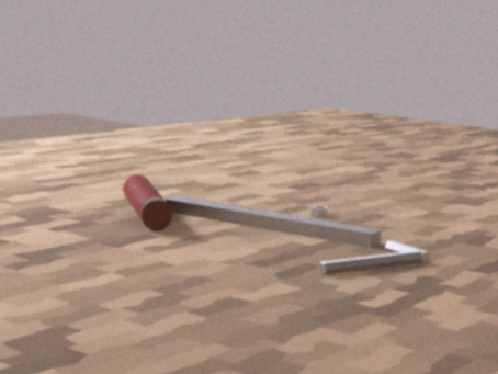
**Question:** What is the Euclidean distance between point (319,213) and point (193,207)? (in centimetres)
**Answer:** 8

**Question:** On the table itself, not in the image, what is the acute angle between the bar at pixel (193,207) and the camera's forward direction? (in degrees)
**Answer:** 62

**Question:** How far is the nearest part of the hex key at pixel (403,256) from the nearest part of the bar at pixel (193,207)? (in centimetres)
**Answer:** 1

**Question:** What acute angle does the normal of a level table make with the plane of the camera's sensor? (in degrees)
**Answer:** 10

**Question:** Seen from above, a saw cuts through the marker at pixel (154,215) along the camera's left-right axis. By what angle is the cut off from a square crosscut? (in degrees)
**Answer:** 14

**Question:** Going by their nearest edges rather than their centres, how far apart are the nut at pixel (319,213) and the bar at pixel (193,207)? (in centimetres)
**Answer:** 4

